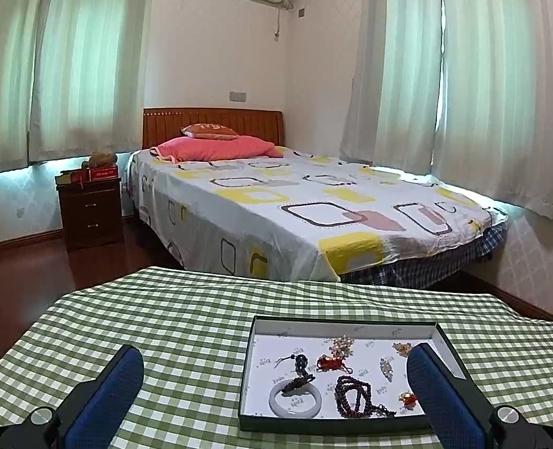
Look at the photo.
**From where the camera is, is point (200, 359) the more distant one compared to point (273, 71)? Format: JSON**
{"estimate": false}

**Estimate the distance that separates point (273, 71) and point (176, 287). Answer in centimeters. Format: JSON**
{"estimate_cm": 282}

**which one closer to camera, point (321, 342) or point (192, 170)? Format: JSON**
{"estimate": "point (321, 342)"}

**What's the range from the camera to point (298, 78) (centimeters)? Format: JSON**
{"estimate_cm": 284}

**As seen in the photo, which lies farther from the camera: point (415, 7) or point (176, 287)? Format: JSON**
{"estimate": "point (415, 7)"}

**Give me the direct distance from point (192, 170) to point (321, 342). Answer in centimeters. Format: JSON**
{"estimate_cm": 142}

